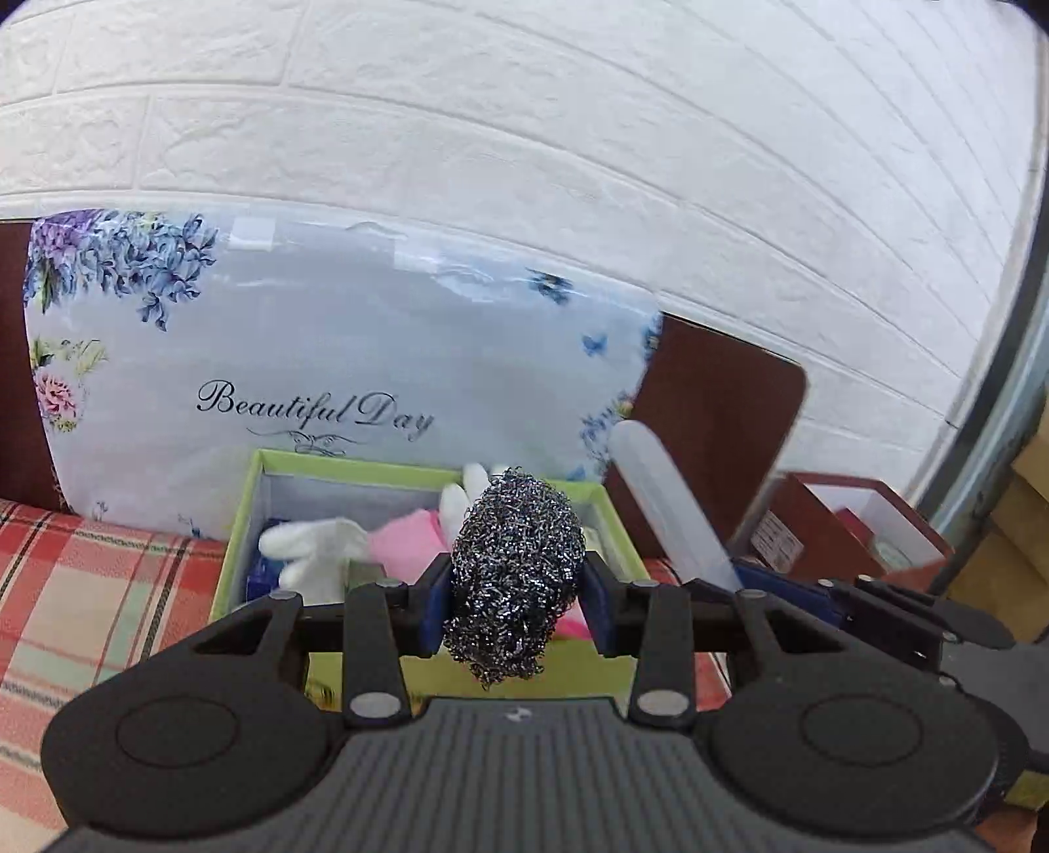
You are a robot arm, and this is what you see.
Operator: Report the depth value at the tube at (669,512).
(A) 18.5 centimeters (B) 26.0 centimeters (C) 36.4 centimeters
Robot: A
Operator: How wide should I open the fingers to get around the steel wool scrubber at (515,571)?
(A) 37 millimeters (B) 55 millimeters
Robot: A
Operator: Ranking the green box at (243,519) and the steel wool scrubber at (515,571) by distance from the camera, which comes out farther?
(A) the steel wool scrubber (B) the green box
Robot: B
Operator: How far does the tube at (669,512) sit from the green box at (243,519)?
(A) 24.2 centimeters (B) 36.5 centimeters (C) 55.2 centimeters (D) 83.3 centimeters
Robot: A
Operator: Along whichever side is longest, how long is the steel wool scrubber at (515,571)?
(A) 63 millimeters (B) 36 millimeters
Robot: A
